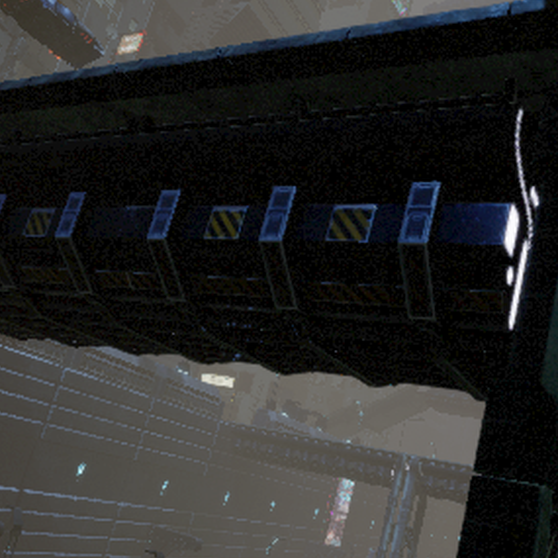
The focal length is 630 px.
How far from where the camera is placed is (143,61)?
20.8 feet

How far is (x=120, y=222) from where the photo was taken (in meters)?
6.93

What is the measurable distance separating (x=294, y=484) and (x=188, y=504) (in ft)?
38.7

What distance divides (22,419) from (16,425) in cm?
36

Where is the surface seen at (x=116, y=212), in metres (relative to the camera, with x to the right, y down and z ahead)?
(-1.61, -0.62, 7.02)

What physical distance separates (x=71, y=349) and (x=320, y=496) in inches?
1067

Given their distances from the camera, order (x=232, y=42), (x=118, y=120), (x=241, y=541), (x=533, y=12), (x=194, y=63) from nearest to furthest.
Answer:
1. (x=533, y=12)
2. (x=194, y=63)
3. (x=118, y=120)
4. (x=241, y=541)
5. (x=232, y=42)

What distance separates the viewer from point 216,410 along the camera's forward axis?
4151 centimetres

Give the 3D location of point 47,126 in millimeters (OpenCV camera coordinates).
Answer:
(-2597, -1690, 8234)

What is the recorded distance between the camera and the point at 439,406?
61.2 metres

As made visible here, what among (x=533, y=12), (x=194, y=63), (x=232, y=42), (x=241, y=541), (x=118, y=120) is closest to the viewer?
(x=533, y=12)

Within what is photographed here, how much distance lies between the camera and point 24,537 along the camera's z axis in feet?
99.6

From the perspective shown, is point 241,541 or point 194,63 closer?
point 194,63

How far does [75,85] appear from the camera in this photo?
280 inches

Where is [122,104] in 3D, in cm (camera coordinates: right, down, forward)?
(-153, -172, 716)

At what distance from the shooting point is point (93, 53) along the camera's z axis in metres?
28.7

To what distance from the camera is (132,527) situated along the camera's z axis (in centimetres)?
3539

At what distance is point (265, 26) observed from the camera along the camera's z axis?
57.5 meters

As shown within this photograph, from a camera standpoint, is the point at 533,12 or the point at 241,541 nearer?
the point at 533,12

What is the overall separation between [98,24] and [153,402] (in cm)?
2831

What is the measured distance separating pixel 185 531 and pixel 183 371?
10.1m

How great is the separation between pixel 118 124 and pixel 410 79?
3636 millimetres
